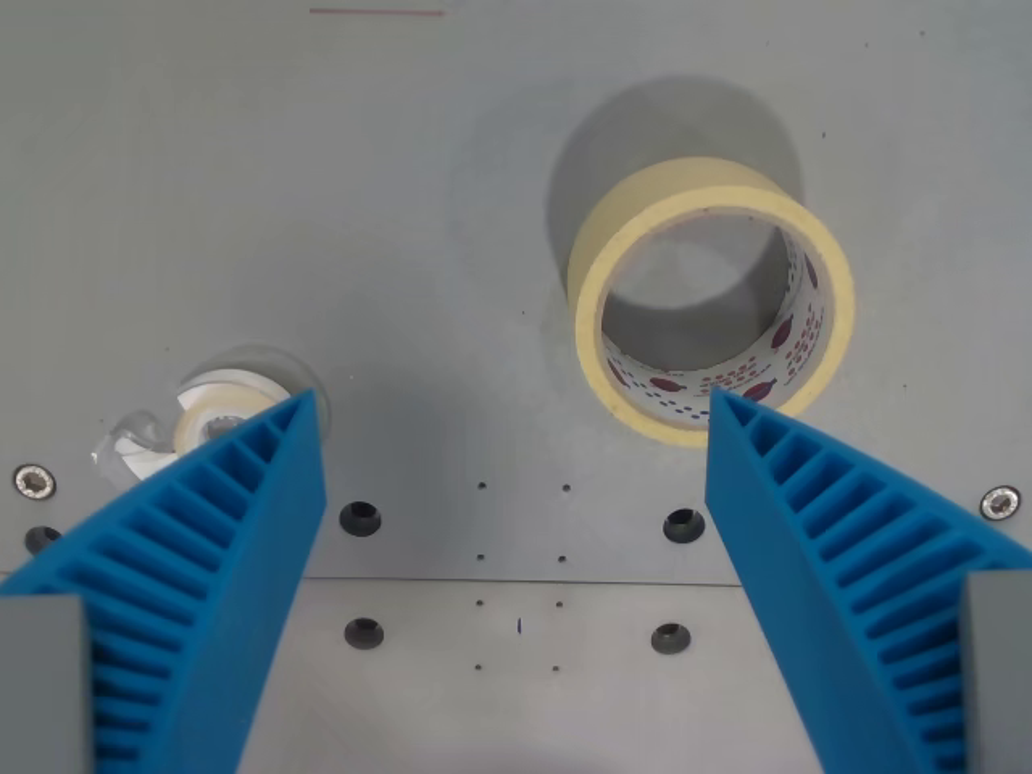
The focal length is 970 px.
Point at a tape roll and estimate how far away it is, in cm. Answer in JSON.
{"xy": [786, 366], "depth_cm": 35.3}
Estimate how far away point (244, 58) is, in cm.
33.6
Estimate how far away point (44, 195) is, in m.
0.355
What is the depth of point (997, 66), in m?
0.340
